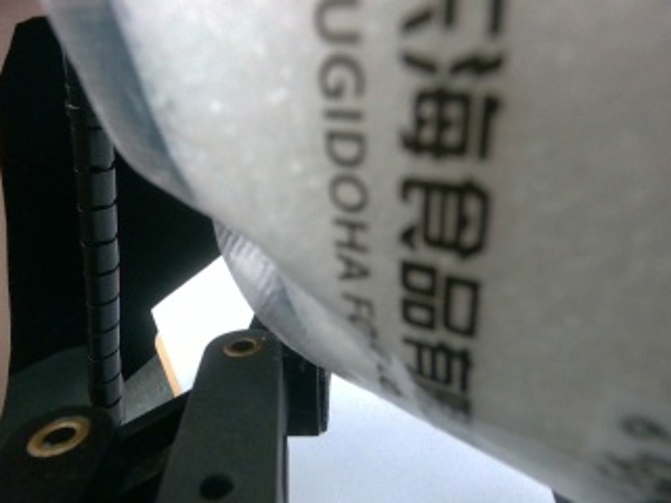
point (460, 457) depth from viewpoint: 210 mm
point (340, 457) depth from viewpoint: 237 mm
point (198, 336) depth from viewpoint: 360 mm
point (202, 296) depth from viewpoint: 389 mm
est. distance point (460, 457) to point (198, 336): 225 mm
